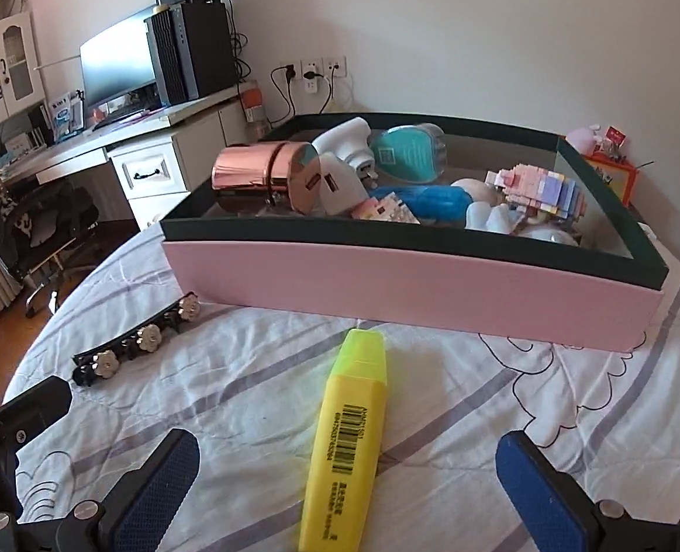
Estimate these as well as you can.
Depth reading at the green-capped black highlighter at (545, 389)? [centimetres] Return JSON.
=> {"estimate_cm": null}
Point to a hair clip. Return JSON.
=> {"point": [135, 342]}
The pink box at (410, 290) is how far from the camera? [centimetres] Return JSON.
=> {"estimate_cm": 17.4}
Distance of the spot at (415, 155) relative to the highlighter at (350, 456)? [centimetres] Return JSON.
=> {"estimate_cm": 25.8}
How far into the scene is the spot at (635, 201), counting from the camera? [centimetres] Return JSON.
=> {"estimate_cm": 111.7}
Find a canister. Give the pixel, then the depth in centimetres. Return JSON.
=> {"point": [258, 173], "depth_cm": 19.3}
